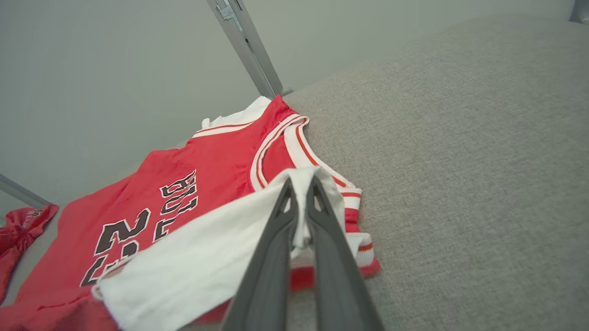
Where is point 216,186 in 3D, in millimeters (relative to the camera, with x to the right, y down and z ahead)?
(-81, 23, 238)

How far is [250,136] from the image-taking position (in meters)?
0.287

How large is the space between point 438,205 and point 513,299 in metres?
0.061

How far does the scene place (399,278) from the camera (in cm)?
13.3

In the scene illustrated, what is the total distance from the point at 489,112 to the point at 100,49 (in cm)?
75.1

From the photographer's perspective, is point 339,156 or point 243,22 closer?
point 339,156

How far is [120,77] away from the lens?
57.1 cm

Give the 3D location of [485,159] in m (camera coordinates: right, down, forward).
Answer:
(0.139, -0.004, 0.160)

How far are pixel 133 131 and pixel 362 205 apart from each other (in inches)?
29.36

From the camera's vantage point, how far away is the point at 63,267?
25.5cm

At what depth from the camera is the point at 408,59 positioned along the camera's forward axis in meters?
0.294

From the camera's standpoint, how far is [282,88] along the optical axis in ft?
2.209

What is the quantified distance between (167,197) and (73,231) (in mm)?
174

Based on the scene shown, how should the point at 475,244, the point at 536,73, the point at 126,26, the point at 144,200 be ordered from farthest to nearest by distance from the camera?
1. the point at 126,26
2. the point at 144,200
3. the point at 536,73
4. the point at 475,244

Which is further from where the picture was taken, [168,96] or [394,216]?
[168,96]

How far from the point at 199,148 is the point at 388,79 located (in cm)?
26.4

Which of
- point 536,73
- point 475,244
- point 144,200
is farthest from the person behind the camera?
point 144,200

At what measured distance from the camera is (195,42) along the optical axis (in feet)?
1.795

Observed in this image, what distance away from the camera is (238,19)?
21.35 inches

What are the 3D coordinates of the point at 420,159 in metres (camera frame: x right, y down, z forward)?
(0.101, -0.004, 0.179)

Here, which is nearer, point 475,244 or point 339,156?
point 475,244

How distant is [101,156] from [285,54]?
666 millimetres

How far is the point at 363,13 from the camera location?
0.566 m
